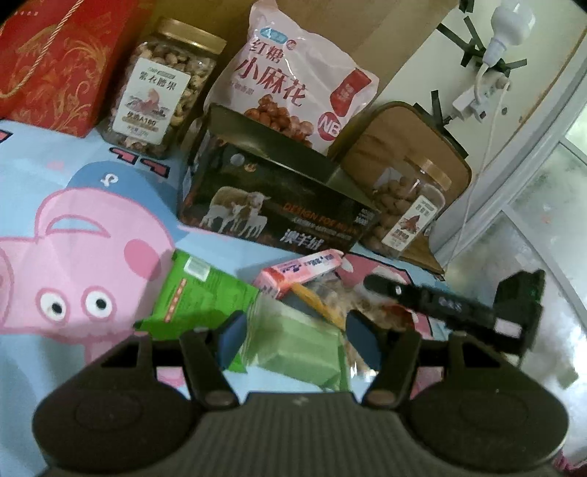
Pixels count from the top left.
Between the surface at (459,439) and the surface at (99,251), the greater distance from the camera belongs to the surface at (99,251).
Seen from the camera, the surface at (279,259) lies at a depth of 26.6 cm.
Of the surface at (342,113) and the surface at (327,264), the one sitting further away is the surface at (342,113).
The estimated depth of the surface at (261,281) from the camera is 20.8 cm.
The photo places the surface at (219,337) at a depth of 9.8 cm.
